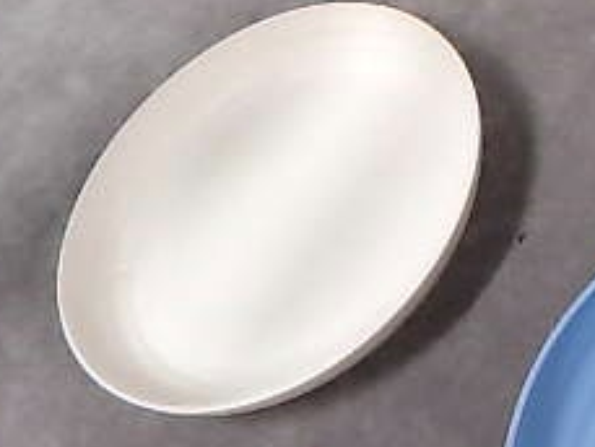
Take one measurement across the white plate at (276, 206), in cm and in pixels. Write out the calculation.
Real span ≈ 19.2 cm
Edge pixels: (100, 383), (443, 39)
Span in pixels = √((443 − 100)² + (383 − 39)²) = 486 px
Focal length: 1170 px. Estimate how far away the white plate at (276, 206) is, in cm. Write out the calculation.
Depth = focal length × real span ÷ span in pixels = 1170 × 19.2 ÷ 486 = 46.2 cm
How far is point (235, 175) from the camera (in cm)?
51.6
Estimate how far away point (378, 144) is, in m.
0.483
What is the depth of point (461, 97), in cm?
46.7
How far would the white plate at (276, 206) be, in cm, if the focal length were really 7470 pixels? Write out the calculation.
Depth = focal length × real span ÷ span in pixels = 7470 × 19.2 ÷ 486 = 295.1 cm
